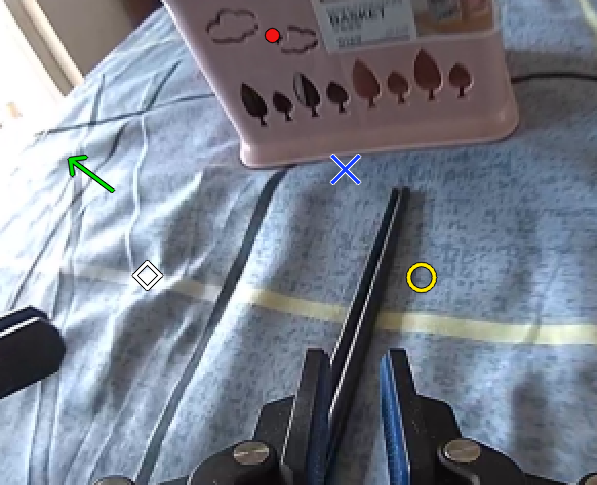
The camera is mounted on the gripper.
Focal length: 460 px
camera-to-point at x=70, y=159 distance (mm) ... 345
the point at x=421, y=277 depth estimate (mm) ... 159
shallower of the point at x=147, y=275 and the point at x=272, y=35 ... point at x=272, y=35
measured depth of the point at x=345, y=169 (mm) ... 209
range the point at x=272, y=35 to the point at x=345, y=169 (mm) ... 70
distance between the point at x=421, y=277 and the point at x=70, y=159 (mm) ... 312
